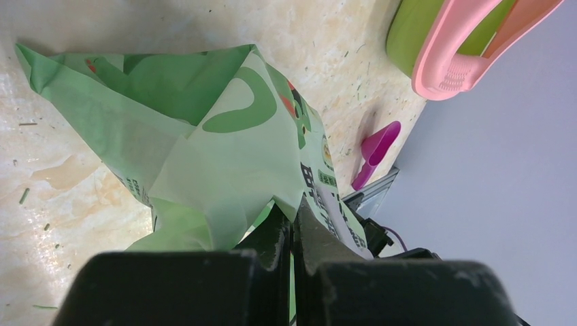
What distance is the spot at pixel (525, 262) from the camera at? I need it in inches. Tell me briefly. From the lens, the spot at pixel (525, 262) is about 30.4 inches away.
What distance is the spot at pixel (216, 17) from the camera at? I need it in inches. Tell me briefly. From the lens, the spot at pixel (216, 17) is about 9.7 inches away.
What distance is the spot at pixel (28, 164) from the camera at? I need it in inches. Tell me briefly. From the lens, the spot at pixel (28, 164) is about 8.3 inches away.
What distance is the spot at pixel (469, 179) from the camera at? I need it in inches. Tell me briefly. From the lens, the spot at pixel (469, 179) is about 32.1 inches away.
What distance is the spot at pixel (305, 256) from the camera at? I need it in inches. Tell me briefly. From the lens, the spot at pixel (305, 256) is about 2.9 inches away.
